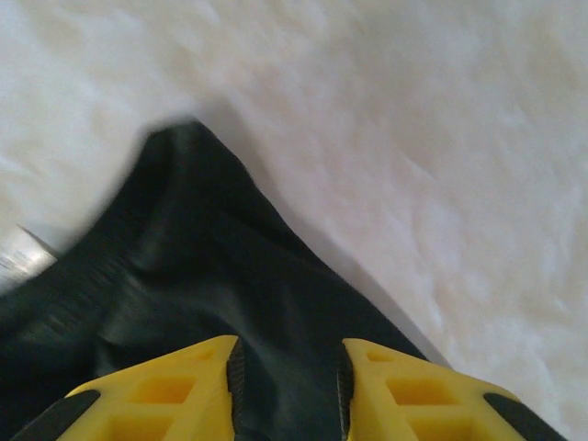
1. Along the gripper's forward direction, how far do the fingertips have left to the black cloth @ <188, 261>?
roughly 6.6 centimetres
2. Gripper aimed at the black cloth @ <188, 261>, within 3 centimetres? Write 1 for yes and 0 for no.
0
